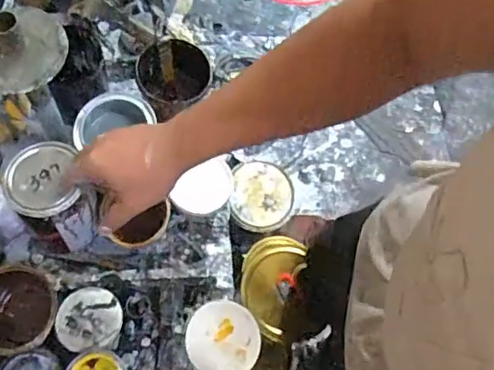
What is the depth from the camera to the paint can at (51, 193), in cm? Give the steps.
Edge pixels: (68, 144), (69, 251)
True span across the view ≈ 14.7 cm
Span in the image = √((69 - 68)² + (251 - 144)²) = 107 px
Focal length ≈ 530 px
Depth = focal length · true span / span in the image = 530 · 14.7 / 107 = 72.8 cm
